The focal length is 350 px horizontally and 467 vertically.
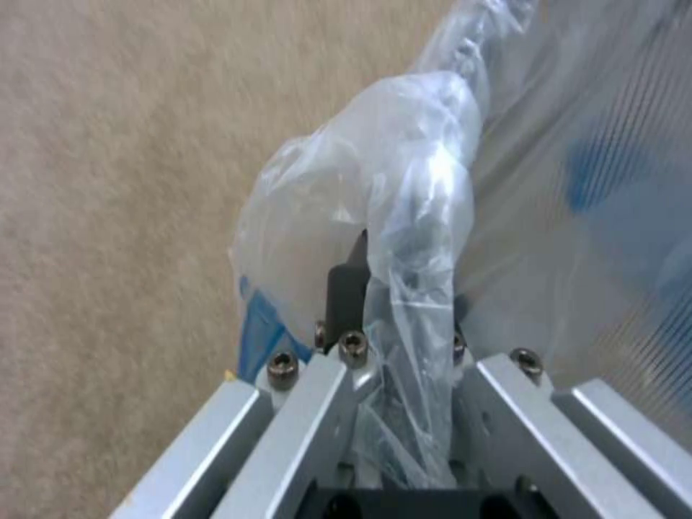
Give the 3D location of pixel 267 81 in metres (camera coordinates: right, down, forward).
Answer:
(-0.098, -0.167, 0.432)

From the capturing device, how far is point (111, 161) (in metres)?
0.391

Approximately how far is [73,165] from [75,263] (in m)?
0.091

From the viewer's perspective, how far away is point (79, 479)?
302 mm

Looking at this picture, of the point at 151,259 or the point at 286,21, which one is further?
the point at 286,21

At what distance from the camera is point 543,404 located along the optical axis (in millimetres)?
76

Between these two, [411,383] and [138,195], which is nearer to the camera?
[411,383]

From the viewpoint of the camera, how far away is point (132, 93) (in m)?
0.418

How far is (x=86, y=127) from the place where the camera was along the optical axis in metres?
0.402

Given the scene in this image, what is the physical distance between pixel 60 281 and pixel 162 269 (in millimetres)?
99

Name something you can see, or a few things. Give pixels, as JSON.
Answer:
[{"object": "clear liner bag", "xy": [403, 179]}]

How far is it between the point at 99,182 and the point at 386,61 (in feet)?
1.162

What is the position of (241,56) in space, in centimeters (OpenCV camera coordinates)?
(-13.2, -19.5, 44.1)

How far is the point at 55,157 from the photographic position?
0.389 meters

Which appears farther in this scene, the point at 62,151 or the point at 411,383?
the point at 62,151

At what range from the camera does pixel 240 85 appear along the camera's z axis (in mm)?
429

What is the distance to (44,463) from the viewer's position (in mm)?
304

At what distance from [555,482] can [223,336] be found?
1.063ft
